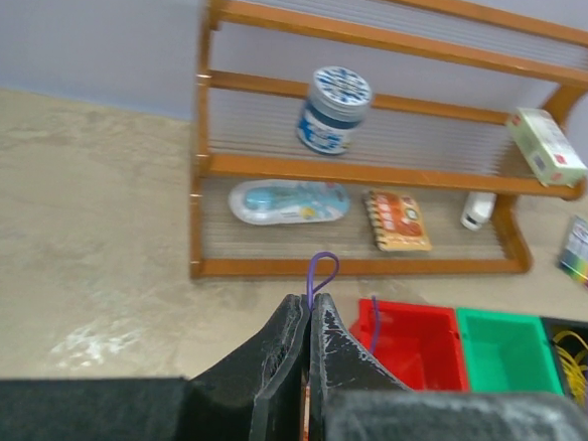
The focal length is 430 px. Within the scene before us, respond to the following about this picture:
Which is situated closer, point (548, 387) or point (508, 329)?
point (548, 387)

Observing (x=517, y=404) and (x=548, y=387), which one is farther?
(x=548, y=387)

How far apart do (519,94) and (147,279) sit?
0.557 m

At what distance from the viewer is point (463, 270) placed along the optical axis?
0.597 meters

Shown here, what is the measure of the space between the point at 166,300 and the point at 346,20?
0.352 m

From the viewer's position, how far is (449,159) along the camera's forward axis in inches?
20.62

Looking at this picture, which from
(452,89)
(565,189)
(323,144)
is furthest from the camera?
(452,89)

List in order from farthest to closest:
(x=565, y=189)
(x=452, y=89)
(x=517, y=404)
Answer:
(x=452, y=89) → (x=565, y=189) → (x=517, y=404)

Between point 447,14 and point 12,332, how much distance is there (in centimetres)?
54.8

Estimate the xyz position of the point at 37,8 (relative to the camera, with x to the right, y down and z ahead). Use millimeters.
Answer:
(-300, -249, 541)

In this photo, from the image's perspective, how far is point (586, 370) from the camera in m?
0.538

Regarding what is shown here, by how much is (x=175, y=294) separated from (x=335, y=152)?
0.799ft

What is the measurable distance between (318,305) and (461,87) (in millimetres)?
555

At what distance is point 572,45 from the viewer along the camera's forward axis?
19.28 inches

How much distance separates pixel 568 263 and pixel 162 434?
2.598 ft

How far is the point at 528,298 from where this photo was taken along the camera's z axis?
24.55 inches

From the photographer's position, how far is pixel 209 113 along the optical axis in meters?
0.485

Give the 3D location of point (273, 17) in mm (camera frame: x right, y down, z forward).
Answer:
(-15, -160, 347)

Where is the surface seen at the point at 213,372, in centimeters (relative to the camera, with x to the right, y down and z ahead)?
(-1.5, 2.9, 8.3)

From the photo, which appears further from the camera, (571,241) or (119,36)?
(571,241)

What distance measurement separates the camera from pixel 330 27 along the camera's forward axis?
14.17 inches

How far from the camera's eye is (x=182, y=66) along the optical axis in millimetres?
598

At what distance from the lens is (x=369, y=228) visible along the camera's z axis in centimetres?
62.4
